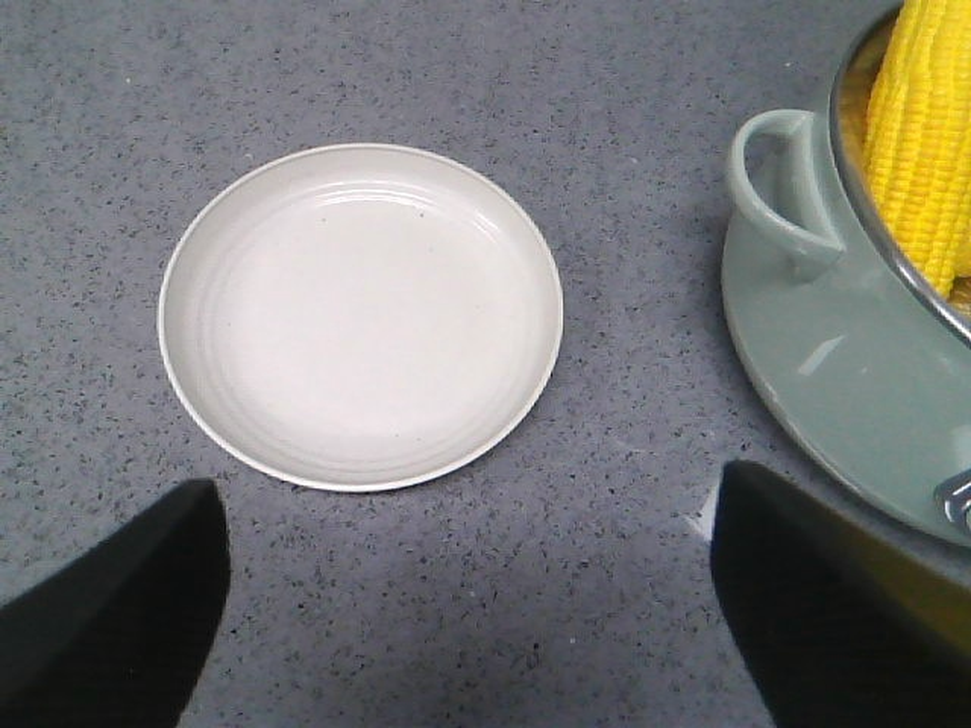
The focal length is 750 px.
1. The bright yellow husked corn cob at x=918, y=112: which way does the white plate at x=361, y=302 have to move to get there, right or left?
Right.
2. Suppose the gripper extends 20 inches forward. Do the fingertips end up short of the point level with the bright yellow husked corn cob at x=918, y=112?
No.
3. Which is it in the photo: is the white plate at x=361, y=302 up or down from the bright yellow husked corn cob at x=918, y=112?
Down.
